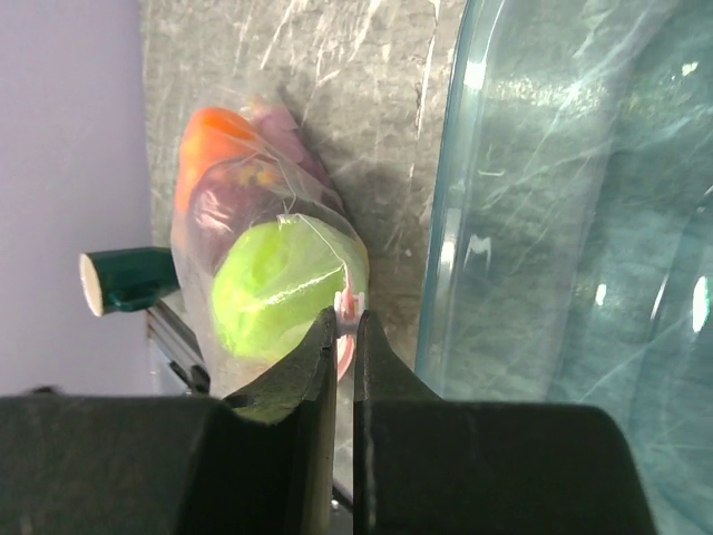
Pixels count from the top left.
please estimate depth for the spot at pixel <457, 329>
Reply in plain English. Measured from the camera, the spot at pixel <457, 329> is 29 cm away.
camera to the spot at pixel <162, 54> distance pls
Reply in plain English. Relative to the camera, the spot at pixel <162, 54> sits at a depth of 55 cm.
What is the distance between the camera and the spot at pixel <72, 69>? Reply in plain English. The estimated depth of the spot at pixel <72, 69> from the camera is 58 cm.
